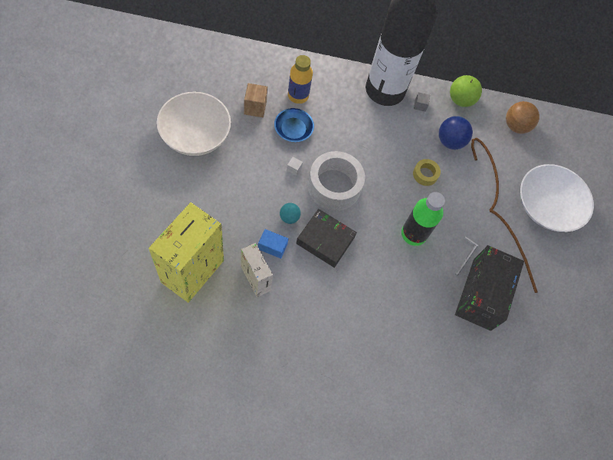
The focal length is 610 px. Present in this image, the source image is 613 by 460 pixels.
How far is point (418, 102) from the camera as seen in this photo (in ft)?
4.185

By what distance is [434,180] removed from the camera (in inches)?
47.68

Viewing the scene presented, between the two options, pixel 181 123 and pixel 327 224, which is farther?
pixel 181 123

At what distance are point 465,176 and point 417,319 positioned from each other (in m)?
0.326

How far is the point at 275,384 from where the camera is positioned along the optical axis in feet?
3.401

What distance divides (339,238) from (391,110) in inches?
13.23

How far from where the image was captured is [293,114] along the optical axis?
1254 mm

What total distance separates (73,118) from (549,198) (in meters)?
0.970

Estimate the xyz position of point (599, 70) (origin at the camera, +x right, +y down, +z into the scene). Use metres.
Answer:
(0.765, -0.417, 1.587)

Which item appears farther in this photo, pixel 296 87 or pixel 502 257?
pixel 296 87

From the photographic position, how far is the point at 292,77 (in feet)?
3.971

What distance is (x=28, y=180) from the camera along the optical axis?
1.143 metres

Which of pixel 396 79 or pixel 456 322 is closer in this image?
pixel 456 322

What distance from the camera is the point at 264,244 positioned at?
1.105 meters

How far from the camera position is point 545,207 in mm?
1228

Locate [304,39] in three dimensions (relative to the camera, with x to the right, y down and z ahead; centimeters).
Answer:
(-0.5, -52.6, 168.0)

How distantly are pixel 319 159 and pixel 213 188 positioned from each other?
21.3 cm

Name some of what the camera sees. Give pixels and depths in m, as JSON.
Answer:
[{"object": "ball", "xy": [455, 133], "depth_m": 1.211}, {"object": "block", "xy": [294, 165], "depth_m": 1.187}, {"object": "bottle", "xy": [300, 80], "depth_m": 1.205}]
